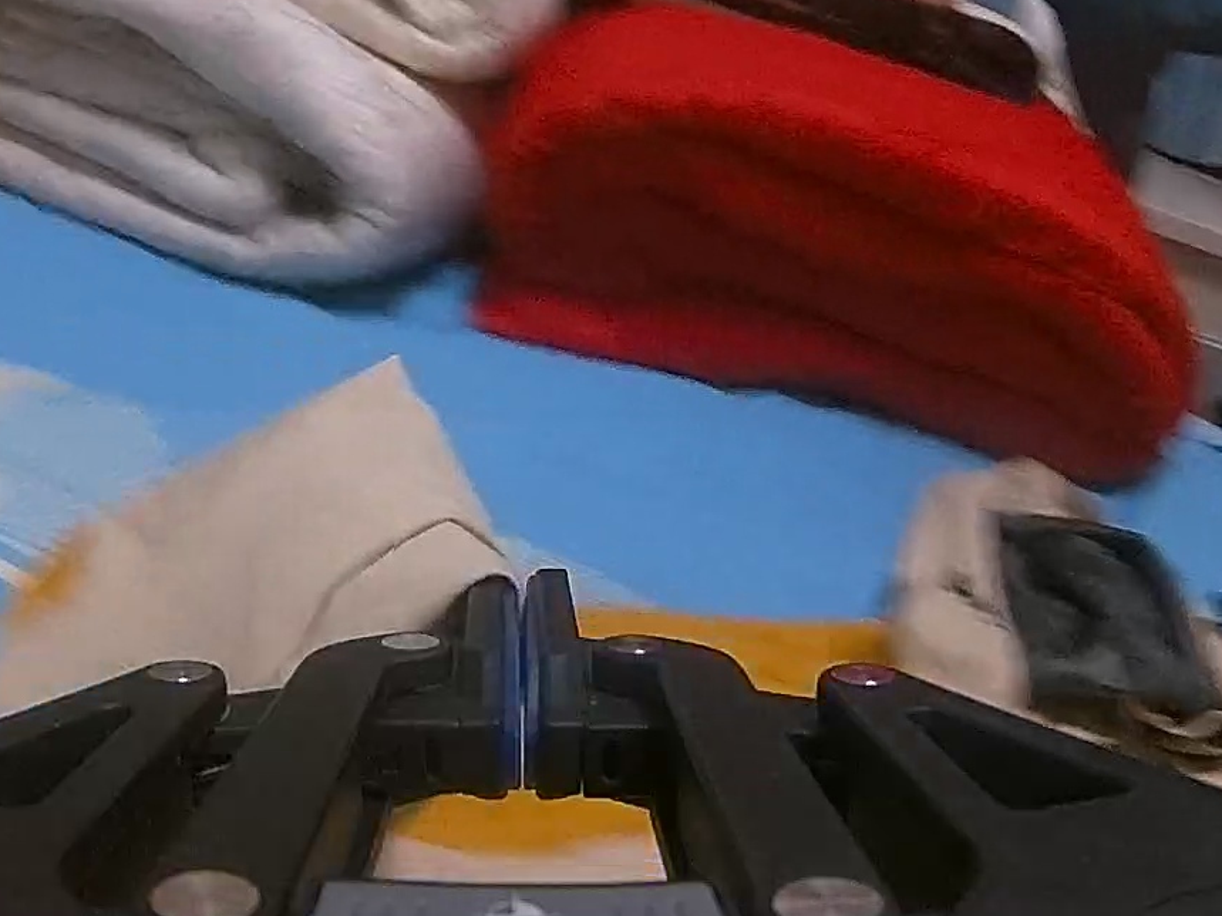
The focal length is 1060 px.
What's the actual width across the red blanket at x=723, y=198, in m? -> 0.253 meters
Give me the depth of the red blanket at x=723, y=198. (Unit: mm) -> 714 millimeters
